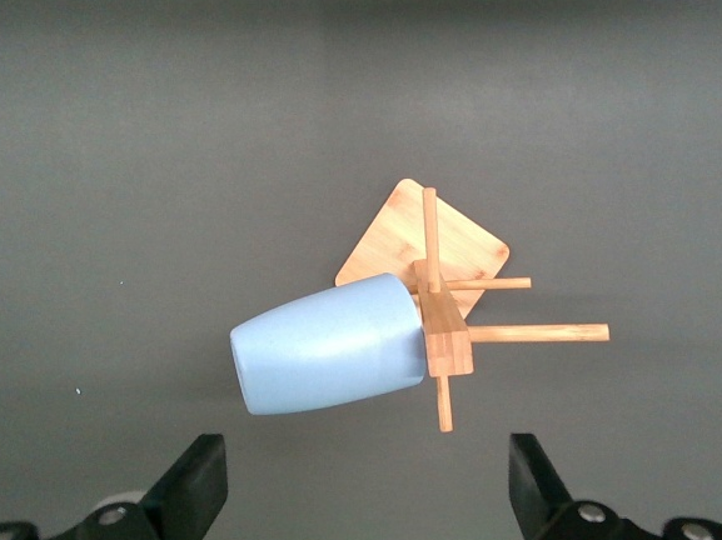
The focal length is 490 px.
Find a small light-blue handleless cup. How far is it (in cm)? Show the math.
Pixel: (343, 344)
Edge pixels: (238, 372), (420, 323)
Size in the image = √((420 - 238)² + (372 - 323)²) = 188 px
Actual size ≈ 11.0 cm
Distance from the camera = focal length × actual size / size in the image = 490 × 11.0 / 188 = 28.7 cm
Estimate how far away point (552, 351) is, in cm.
61.4
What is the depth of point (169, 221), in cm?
60.0
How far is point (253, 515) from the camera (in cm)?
65.4
